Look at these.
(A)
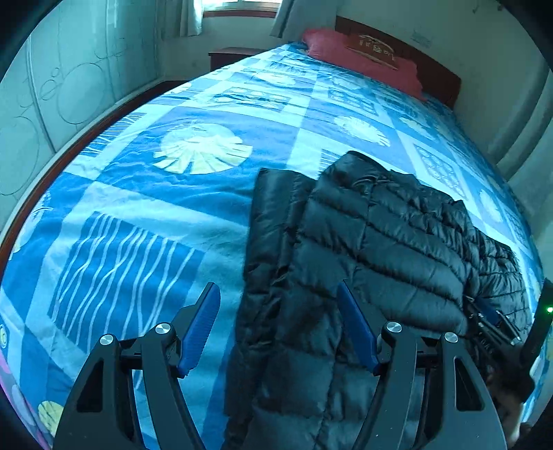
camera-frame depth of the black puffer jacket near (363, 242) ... 17.7 centimeters
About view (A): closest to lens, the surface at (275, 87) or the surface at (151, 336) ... the surface at (151, 336)
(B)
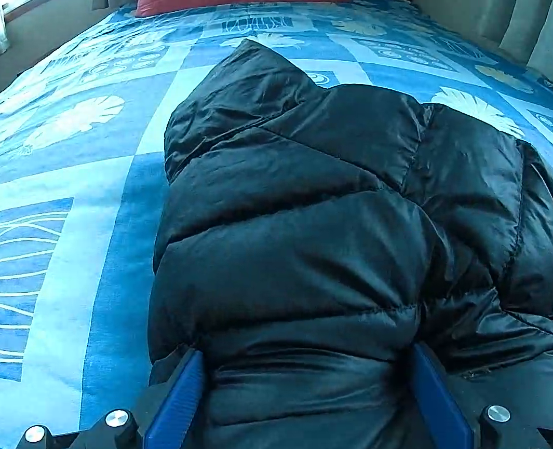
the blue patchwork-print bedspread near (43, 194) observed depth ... 21.6 centimeters
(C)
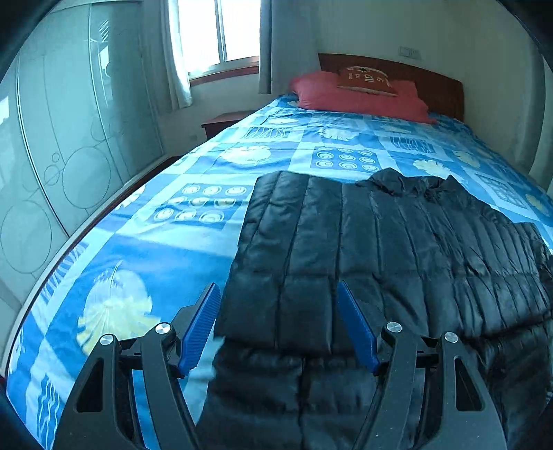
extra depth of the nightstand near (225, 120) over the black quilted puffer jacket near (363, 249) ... 114.5 centimeters
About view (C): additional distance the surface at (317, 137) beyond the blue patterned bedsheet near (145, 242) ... 32.0 centimeters
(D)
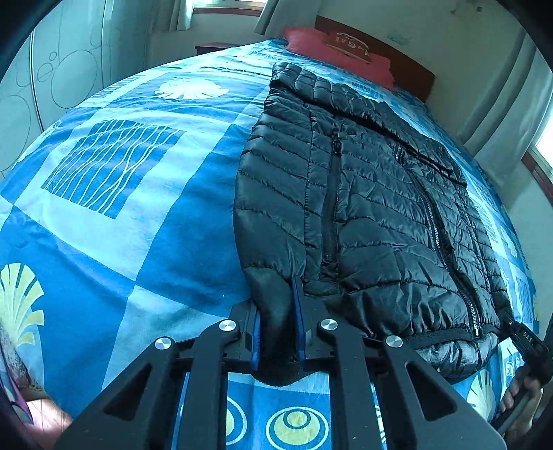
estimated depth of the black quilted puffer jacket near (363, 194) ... 20.8 centimeters
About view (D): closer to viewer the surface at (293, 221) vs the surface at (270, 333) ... the surface at (270, 333)
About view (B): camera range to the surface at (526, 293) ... 9.4 centimeters
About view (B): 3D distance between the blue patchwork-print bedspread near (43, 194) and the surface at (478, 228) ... 29.5 centimeters
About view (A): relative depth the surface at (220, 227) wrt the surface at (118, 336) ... 7.9 centimeters
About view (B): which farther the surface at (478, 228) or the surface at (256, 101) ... the surface at (256, 101)
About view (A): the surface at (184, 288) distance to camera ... 16.7 centimeters
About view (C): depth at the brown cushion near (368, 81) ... 89.7 centimeters
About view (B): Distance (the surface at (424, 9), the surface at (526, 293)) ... 159.3 centimeters
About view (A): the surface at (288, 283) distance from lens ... 15.5 centimeters
